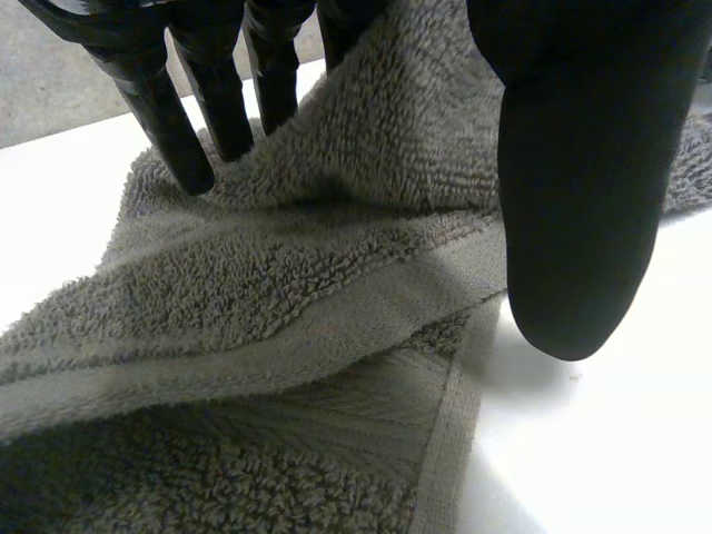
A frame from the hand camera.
**How far back from the lens is pixel (55, 39)?
Options: 19.5 in | 30.4 in**
19.5 in

**As seen in the photo, which lies farther from the camera: pixel (60, 126) or pixel (5, 267)?
Options: pixel (60, 126) | pixel (5, 267)**
pixel (60, 126)

**What is the distance between the camera and pixel (172, 72)?
Options: 43.2 in | 22.1 in**
22.1 in

